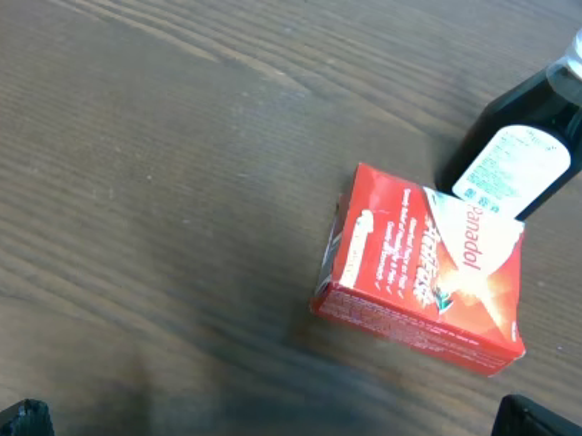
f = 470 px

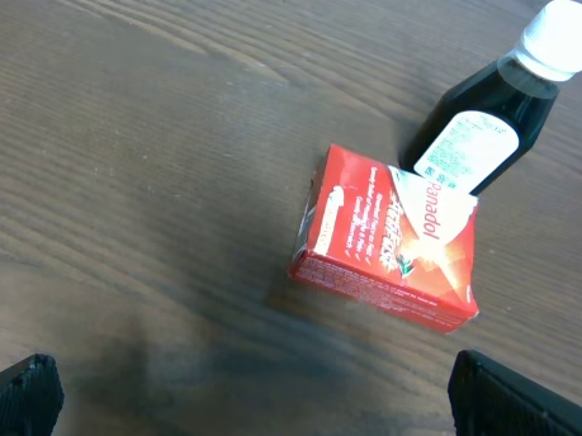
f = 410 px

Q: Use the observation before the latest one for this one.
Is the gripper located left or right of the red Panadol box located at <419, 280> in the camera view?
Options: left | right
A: left
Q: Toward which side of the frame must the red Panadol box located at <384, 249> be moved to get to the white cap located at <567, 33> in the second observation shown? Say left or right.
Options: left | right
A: right
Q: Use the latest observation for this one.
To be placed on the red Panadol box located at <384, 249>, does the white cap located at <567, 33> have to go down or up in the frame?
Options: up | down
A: down
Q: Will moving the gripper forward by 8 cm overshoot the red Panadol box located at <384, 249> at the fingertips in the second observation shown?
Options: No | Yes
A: No
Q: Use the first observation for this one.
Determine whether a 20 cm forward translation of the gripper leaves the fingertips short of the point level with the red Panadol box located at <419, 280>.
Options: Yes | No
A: No
